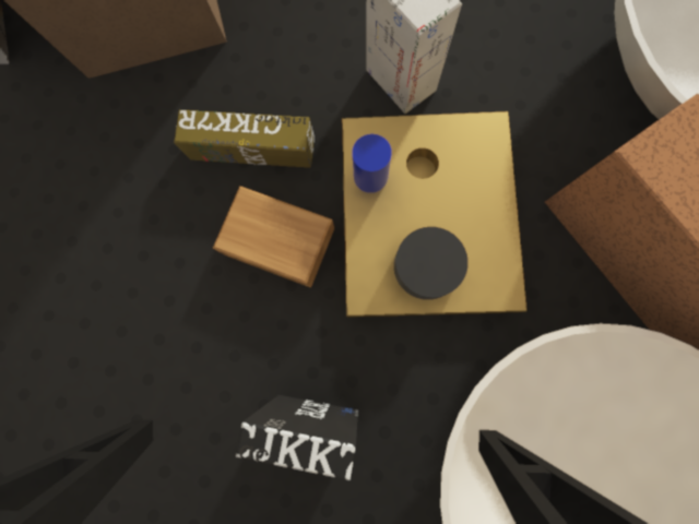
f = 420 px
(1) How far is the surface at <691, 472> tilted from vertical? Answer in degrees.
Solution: 46
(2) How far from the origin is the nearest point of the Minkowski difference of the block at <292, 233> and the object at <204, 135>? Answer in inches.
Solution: 0.7
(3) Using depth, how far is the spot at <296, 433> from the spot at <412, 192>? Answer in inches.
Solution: 4.9
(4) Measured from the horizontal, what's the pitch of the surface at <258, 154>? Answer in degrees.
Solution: 90
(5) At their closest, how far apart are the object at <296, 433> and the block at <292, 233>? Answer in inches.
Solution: 2.2
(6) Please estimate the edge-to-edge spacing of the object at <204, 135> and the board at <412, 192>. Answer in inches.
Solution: 0.6
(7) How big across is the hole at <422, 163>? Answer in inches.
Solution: 0.7
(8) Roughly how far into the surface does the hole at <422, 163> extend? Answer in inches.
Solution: 0.4
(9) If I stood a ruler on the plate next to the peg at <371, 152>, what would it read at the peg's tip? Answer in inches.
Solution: 1.1
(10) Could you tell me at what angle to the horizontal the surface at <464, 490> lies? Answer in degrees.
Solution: 53
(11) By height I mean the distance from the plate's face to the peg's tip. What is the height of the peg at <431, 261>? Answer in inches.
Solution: 0.6
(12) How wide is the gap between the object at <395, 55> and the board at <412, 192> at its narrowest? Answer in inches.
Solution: 0.3
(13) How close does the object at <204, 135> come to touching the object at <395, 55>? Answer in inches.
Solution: 1.9
